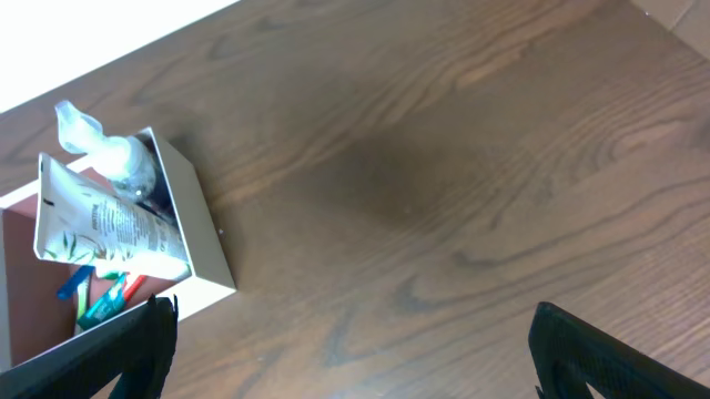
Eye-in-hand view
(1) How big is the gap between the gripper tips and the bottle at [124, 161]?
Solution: 33.9 cm
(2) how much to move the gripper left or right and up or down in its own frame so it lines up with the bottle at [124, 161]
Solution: left by 22.0 cm, down by 4.0 cm
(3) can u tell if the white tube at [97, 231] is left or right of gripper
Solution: left
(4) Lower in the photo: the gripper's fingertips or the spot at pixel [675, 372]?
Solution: the spot at pixel [675, 372]
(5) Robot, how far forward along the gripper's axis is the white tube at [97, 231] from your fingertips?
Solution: 15.7 cm
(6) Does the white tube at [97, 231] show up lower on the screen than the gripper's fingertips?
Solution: no
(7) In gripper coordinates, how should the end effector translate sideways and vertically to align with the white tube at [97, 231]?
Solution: left by 19.0 cm, down by 6.1 cm
